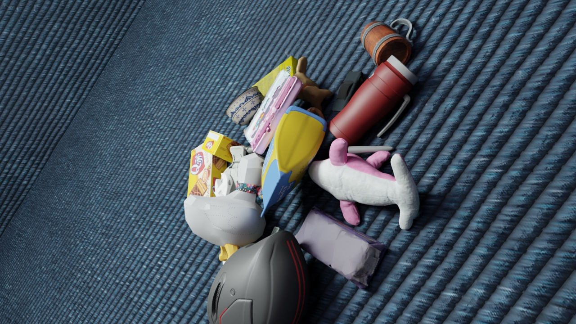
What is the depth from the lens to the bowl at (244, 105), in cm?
111.6
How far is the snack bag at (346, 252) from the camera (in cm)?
81.7
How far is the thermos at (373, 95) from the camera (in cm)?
87.4
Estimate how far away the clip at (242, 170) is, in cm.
111.5
